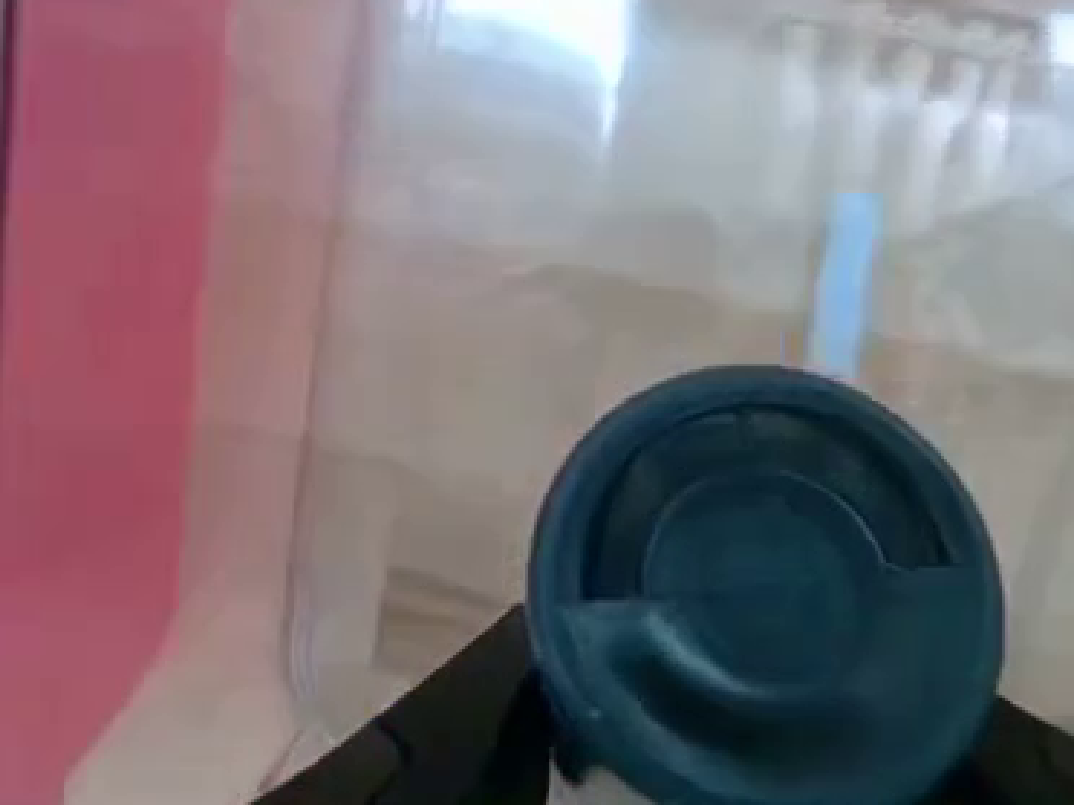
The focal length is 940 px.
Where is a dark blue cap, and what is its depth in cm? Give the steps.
Position in the image: (769, 604)
Edges: (526, 605), (1003, 605)
Apparent span = 1003 - 526 = 477 px
Real span ~ 3.8 cm
Depth = focal length * real span / apparent span = 940 * 3.8 / 477 = 7.5 cm
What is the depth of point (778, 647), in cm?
7.4
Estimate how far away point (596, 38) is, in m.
0.168
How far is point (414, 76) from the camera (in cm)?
17.0
